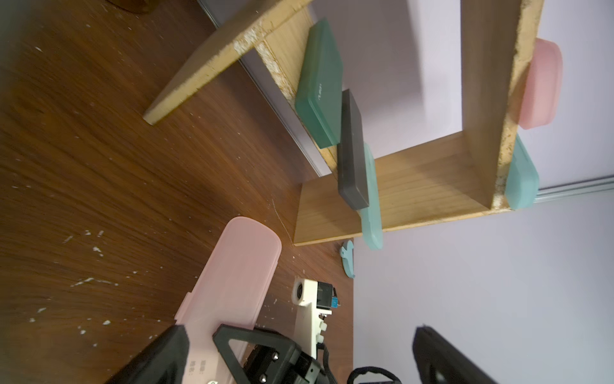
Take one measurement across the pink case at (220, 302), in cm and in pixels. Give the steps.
Real size ≈ 7.8 cm
Opposite edges: (192, 291), (256, 317)
Size in pixels = √((256 - 192)² + (317 - 291)²) = 69 px
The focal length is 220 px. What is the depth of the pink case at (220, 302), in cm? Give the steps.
Depth = focal length · real size / size in pixels = 220 · 7.8 / 69 = 24.9 cm
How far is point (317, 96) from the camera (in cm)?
23.9
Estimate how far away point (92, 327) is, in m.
0.223
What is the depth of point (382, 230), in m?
0.461
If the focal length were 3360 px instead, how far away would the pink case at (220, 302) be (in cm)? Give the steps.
Depth = focal length · real size / size in pixels = 3360 · 7.8 / 69 = 379.8 cm
